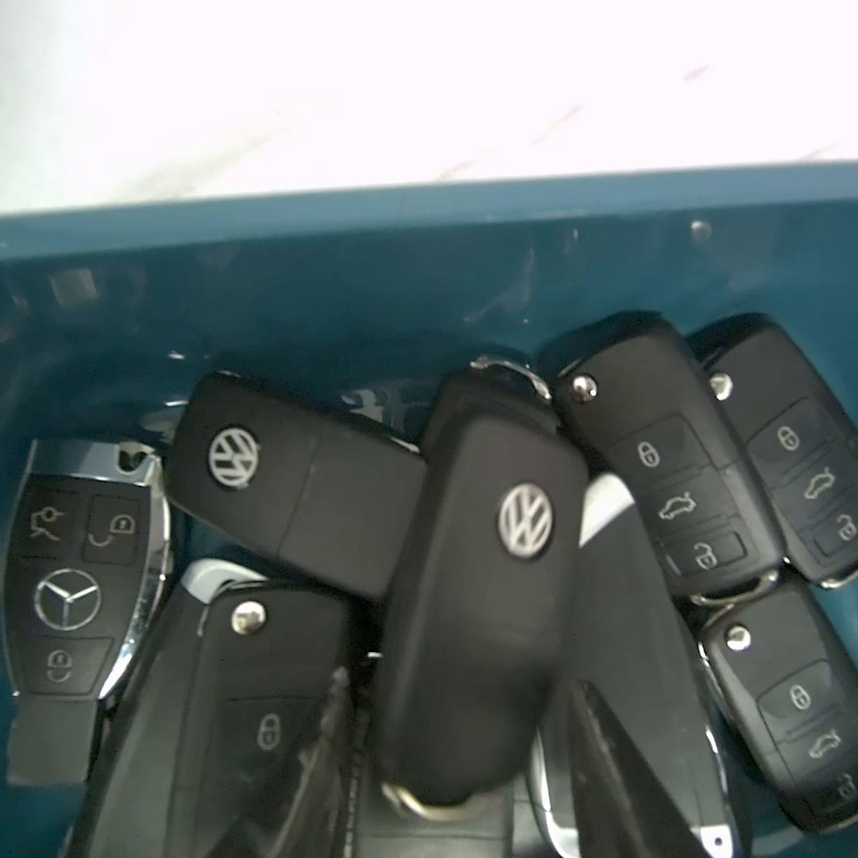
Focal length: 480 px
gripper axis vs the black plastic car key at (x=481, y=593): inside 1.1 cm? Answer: no
